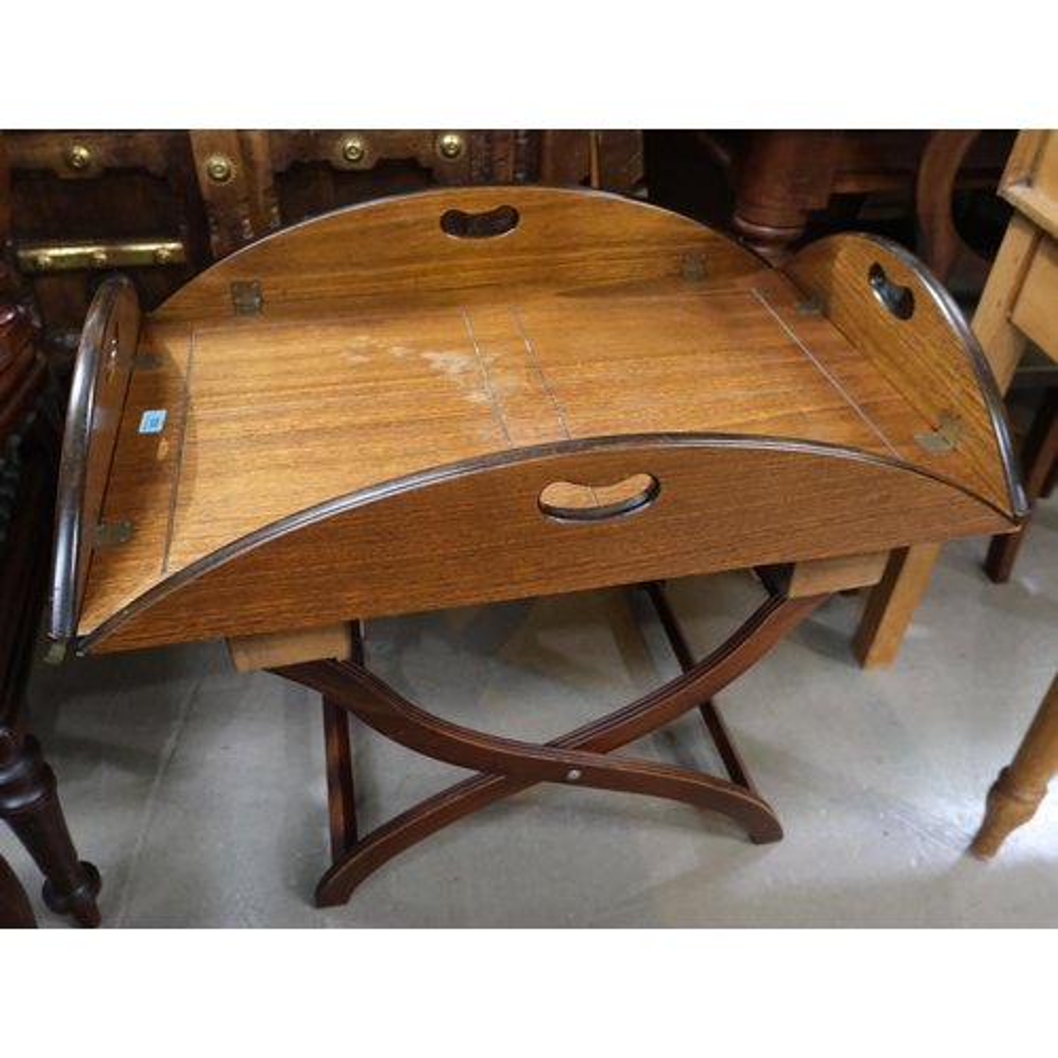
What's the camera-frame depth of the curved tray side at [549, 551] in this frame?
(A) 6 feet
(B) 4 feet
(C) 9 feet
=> (B) 4 feet
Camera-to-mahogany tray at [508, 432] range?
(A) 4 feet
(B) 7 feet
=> (A) 4 feet
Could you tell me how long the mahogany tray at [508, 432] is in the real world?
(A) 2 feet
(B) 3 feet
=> (B) 3 feet
